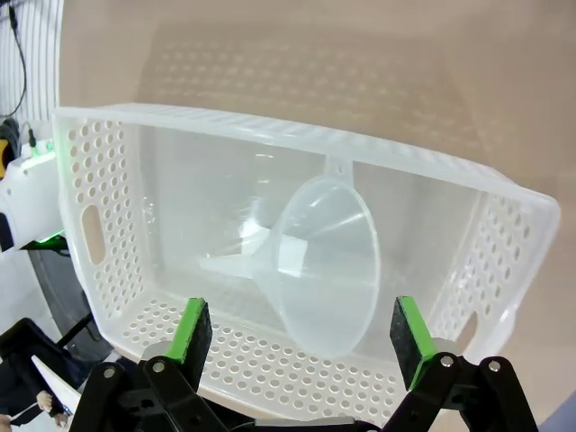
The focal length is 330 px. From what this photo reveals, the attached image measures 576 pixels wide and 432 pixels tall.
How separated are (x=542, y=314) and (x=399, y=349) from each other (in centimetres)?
18.1

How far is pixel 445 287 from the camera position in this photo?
21.6 centimetres

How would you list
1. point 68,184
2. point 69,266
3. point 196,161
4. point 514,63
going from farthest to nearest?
point 69,266
point 196,161
point 68,184
point 514,63

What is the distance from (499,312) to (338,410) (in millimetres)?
153

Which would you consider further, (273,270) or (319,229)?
(273,270)

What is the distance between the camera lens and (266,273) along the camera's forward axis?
10.14 inches

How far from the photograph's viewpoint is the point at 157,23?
194 mm

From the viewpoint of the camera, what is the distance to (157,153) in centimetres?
24.2

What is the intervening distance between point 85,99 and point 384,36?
254 millimetres

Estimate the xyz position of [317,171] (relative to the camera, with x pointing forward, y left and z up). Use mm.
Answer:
(210, -17, 32)

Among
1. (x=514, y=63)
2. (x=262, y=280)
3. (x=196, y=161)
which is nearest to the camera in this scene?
(x=514, y=63)

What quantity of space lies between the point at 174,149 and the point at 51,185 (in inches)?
13.43

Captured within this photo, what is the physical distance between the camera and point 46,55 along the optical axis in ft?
1.301

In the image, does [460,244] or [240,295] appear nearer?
[460,244]

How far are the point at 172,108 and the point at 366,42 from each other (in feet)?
0.424

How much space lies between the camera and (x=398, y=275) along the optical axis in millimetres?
224

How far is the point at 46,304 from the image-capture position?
228.2 centimetres

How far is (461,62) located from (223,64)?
0.149 meters

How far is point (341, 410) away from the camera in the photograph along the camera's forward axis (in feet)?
0.733

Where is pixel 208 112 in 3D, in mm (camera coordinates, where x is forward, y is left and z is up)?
(192, 52, 68)

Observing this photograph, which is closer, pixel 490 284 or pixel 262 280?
pixel 490 284

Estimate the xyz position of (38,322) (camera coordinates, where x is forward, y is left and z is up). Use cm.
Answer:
(218.3, 226.3, -91.2)

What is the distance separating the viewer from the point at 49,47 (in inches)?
15.27
